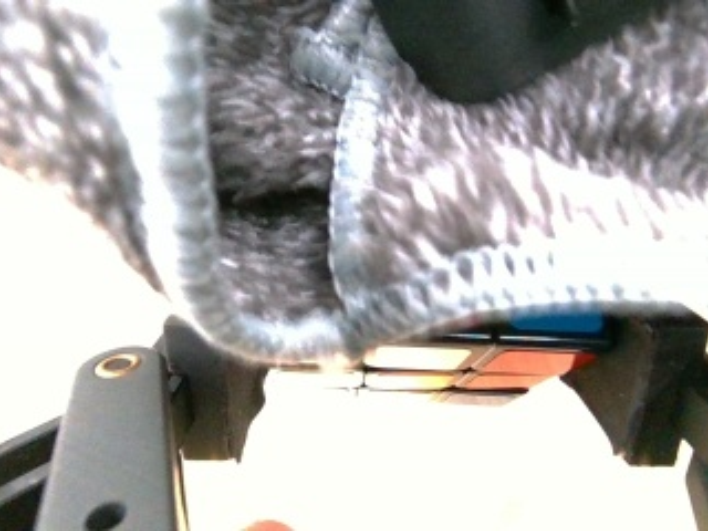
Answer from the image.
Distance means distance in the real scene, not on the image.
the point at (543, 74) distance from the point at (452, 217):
0.9 in
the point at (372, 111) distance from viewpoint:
2.7 in
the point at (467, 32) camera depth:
2.4 in
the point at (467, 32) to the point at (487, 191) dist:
0.8 in
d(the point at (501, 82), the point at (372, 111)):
0.7 in
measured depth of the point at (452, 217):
2.7 in
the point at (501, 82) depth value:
2.6 in
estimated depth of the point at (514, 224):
2.7 in
